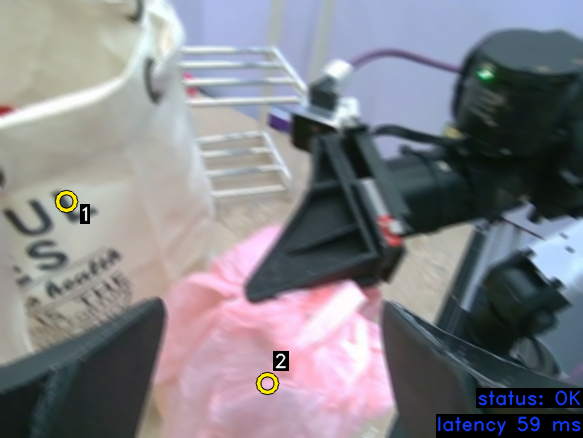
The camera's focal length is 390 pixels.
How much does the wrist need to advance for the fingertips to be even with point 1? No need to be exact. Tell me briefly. The axial distance from the jaws to point 1 is 95 millimetres.
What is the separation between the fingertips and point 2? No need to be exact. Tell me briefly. Measured from the fingertips, point 2 is 77 millimetres away.
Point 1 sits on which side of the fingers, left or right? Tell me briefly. Point 1 lies to the gripper's left.
